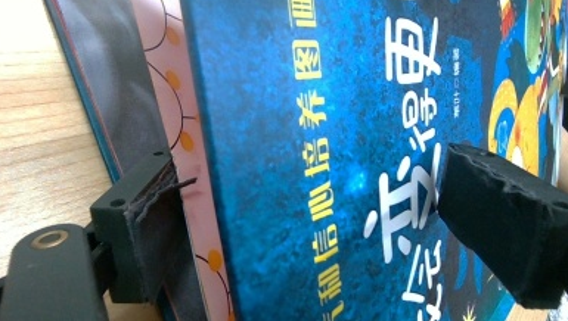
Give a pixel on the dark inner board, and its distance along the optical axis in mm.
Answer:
[111, 105], 119 mm

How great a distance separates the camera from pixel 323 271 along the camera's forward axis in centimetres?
6.8

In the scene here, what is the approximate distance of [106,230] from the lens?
0.063 metres

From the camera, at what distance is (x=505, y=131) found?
0.152m

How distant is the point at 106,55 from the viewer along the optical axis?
126 mm

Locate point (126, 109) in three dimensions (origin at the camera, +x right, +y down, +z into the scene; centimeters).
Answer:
(-5.9, -1.9, 12.0)

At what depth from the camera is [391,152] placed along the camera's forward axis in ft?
0.269

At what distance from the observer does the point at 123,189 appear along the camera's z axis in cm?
6.9

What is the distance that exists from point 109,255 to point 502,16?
0.168 metres

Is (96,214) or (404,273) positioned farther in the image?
(404,273)

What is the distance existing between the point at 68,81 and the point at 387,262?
0.404 ft

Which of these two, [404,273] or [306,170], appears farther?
[404,273]

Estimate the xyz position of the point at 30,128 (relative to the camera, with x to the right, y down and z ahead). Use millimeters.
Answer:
(-81, -10, 102)

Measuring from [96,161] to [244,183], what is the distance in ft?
0.255

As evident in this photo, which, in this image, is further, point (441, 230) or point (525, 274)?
point (441, 230)

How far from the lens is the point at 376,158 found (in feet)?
0.255

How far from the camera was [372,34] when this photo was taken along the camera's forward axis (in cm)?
7.4

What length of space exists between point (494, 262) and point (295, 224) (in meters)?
0.051
